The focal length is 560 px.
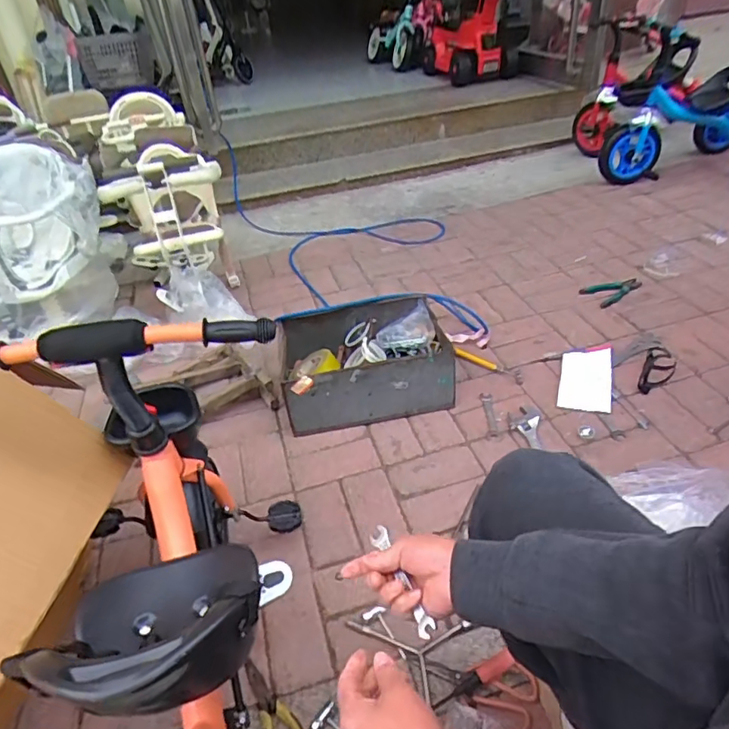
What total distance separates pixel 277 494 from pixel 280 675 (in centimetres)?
37.0

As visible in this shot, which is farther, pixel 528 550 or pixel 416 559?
pixel 416 559

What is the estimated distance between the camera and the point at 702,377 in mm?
1292

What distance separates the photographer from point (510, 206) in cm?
198.8

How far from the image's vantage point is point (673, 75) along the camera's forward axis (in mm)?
1855

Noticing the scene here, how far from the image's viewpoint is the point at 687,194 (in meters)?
1.804

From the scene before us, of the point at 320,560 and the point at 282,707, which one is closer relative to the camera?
the point at 282,707

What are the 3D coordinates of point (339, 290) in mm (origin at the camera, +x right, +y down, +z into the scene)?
(-80, -236, 1767)

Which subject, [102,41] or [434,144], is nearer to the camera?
[102,41]

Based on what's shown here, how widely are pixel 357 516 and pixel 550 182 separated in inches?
64.92

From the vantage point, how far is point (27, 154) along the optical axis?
133.0cm

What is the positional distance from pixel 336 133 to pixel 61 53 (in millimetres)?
1025

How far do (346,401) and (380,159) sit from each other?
1483 mm

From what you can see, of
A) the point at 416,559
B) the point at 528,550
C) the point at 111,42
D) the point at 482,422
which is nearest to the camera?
the point at 528,550

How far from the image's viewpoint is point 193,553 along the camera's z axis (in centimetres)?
74.6

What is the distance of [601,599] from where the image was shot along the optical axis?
0.421m

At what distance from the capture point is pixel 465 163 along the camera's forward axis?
2.516 meters

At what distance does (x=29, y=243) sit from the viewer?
1.442 meters

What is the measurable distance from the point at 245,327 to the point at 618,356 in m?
1.061

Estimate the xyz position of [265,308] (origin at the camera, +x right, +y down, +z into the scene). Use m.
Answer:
(-0.300, -0.168, 1.685)

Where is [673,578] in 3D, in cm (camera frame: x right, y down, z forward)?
(22.1, 15.3, 39.8)

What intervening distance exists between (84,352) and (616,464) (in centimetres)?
104.2

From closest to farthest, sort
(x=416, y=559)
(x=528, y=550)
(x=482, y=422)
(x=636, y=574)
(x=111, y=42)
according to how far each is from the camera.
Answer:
(x=636, y=574) → (x=528, y=550) → (x=416, y=559) → (x=482, y=422) → (x=111, y=42)
